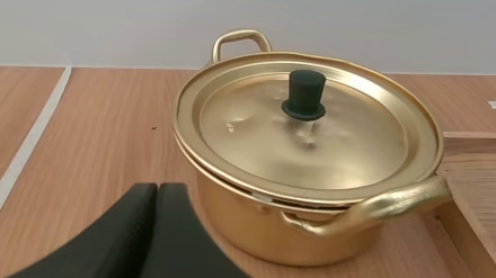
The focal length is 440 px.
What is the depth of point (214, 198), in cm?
26.3
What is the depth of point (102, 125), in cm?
39.7
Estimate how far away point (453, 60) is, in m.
0.488
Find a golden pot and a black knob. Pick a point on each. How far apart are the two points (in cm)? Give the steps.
Golden pot: at (306, 162), depth ~ 24.5 cm
Black knob: at (303, 96), depth ~ 27.0 cm
Gap in the image plane ~ 3.7 cm
Depth gap = 27.0 - 24.5 = 2.5 cm
Straight-line distance = sqrt(gap in the image plane**2 + depth gap**2) = sqrt(3.7**2 + 2.5**2) = 4.5 cm
